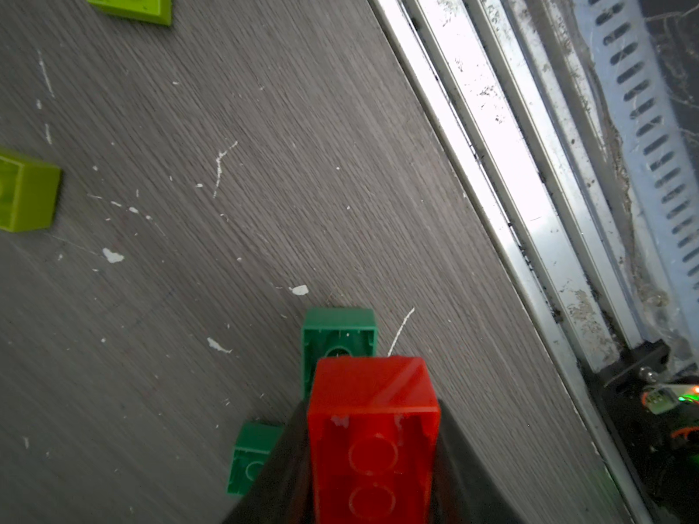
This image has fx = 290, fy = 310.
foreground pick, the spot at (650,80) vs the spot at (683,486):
the spot at (650,80)
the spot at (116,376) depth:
19.0cm
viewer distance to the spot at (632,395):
19.5cm
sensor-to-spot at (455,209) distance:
17.6cm
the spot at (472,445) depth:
21.1cm
